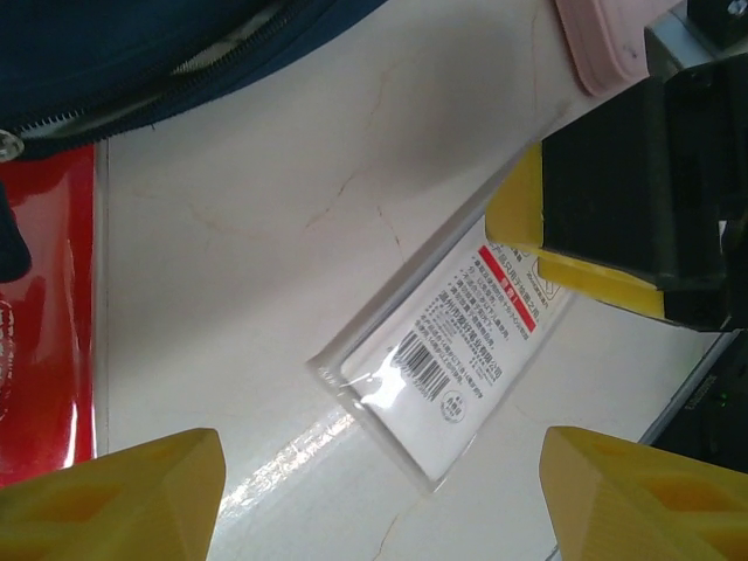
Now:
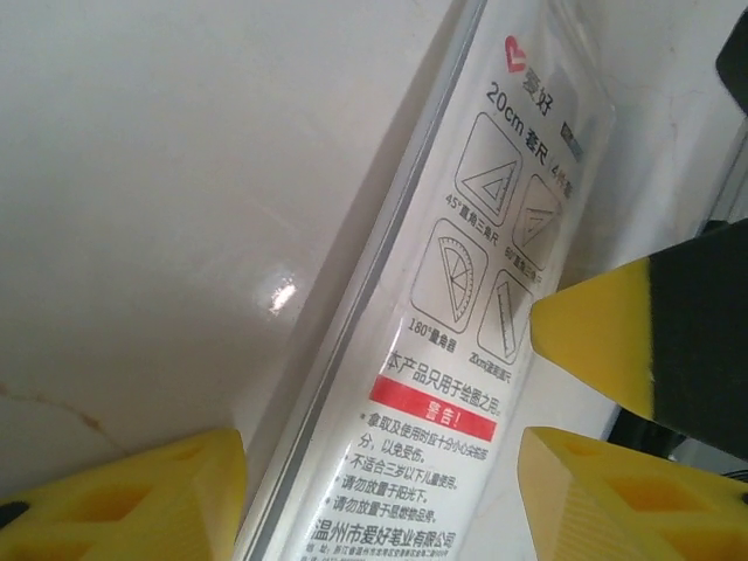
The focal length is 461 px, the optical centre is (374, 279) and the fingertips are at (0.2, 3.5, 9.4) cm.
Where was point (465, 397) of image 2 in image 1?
[521, 292]
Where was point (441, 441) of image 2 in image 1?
[505, 303]
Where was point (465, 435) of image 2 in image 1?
[517, 313]
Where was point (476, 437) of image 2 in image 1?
[523, 321]
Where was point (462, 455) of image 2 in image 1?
[514, 324]
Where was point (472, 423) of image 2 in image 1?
[522, 310]
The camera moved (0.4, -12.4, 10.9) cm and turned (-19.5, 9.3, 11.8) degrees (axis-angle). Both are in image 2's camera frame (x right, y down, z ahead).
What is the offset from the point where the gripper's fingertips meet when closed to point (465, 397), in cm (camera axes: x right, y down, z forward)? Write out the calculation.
Same point in image 1: (521, 292)
Lens distortion: small
With the camera's turn undone = (521, 292) rotated by (19.5, -9.3, -11.8) degrees = (431, 110)
Disparity in y = 110 - 397 = -287 px
Pixels from centre = 110 - 279 = -169 px
Depth = (focal length * move down - pixels from centre * move ahead) / disparity = (461 * (-12.4) - (-169) * 10.9) / (-287) = (-5716.4 - (-1842.1)) / (-287) = -3874.3 / (-287) = 13.5 cm
Right of the camera = (x - centre x) * depth / focal length = (465 - 374) * 13.5 / 461 = 2.7 cm
Down from the camera = (y - centre y) * depth / focal length = (397 - 279) * 13.5 / 461 = 3.5 cm
From the fingertips = (right, down, depth) - fingertips = (2.7, 3.5, 13.5) - (0.2, 3.5, 9.4) = (2.5, 0.0, 4.1) cm
Between the fingers? no
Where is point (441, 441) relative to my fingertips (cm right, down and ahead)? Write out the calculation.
Same point in image 1: (505, 303)
Lens distortion: small
With the camera's turn undone = (505, 303) rotated by (19.5, -9.3, -11.8) degrees = (417, 124)
Disparity in y = 124 - 441 = -317 px
Pixels from centre = 124 - 279 = -155 px
Depth = (focal length * move down - pixels from centre * move ahead) / disparity = (461 * (-12.4) - (-155) * 10.9) / (-317) = (-5716.4 - (-1689.5)) / (-317) = -4026.9 / (-317) = 12.7 cm
Right of the camera = (x - centre x) * depth / focal length = (441 - 374) * 12.7 / 461 = 1.8 cm
Down from the camera = (y - centre y) * depth / focal length = (441 - 279) * 12.7 / 461 = 4.5 cm
From the fingertips = (right, down, depth) - fingertips = (1.8, 4.5, 12.7) - (0.2, 3.5, 9.4) = (1.6, 1.0, 3.3) cm
Between the fingers? no
